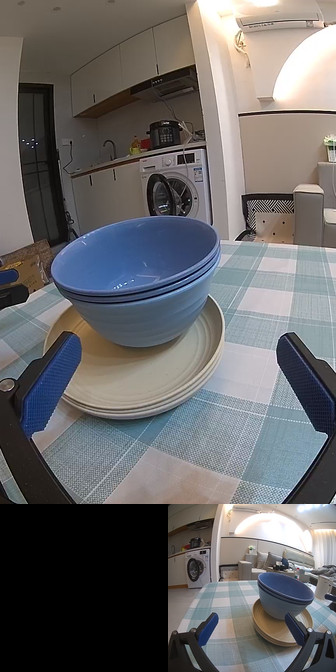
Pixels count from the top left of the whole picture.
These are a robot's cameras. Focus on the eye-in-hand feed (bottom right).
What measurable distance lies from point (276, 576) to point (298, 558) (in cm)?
280.1

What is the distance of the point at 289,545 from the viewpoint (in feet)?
7.407

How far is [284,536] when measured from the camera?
83.04 inches

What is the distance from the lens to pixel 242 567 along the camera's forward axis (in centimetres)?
143.7

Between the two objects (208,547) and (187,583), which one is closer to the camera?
(208,547)

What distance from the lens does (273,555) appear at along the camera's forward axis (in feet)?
5.416

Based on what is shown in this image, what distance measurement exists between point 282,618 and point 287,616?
0.085 m

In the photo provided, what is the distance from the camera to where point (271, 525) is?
188.1 cm

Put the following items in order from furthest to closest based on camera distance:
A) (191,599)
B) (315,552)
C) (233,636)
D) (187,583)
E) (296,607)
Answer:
1. (315,552)
2. (187,583)
3. (191,599)
4. (233,636)
5. (296,607)

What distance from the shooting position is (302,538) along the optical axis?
225.7cm

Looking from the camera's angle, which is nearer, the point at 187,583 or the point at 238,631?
the point at 238,631

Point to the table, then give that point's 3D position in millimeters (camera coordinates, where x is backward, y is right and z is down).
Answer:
(229, 594), at (-389, -115, 33)

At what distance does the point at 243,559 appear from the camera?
206.8 centimetres

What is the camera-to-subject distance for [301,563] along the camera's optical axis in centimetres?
243.1

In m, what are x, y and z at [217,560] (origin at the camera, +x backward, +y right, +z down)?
(-1.557, -0.766, -0.615)

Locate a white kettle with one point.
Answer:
(323, 587)

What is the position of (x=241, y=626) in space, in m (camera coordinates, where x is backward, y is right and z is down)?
(-0.207, -0.031, 0.111)

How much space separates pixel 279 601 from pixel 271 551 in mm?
2391

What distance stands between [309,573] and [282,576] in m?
2.190
